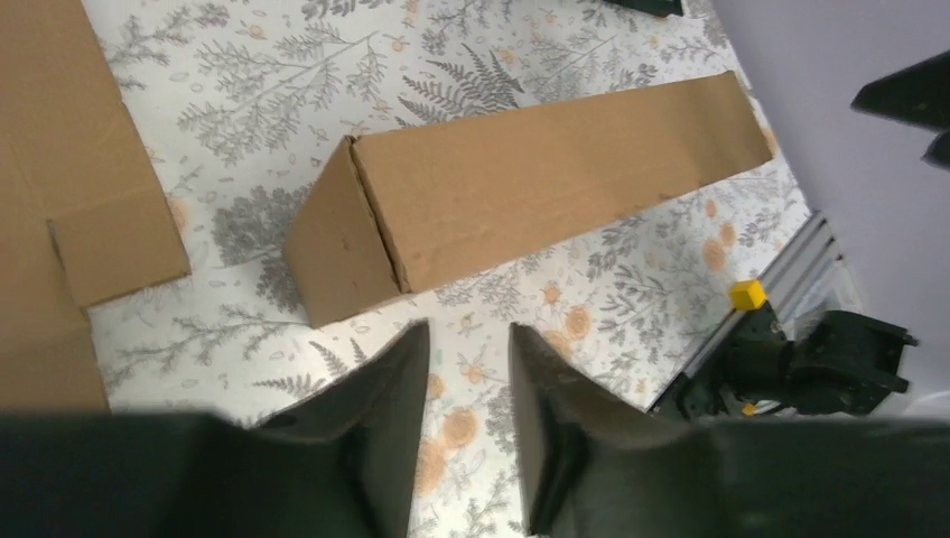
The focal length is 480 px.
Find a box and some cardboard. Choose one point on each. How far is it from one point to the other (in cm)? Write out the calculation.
Box: pixel (90, 241), depth ≈ 26.5 cm
Cardboard: pixel (444, 198), depth ≈ 18.2 cm
Difference across the image ≈ 20.4 cm
Depth difference = 26.5 − 18.2 = 8.3 cm
Straight-line distance = √(difference across the image² + depth difference²) = √(20.4² + 8.3²) = 22.0 cm
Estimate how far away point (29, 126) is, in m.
0.265
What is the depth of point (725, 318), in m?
0.543
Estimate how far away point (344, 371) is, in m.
0.335
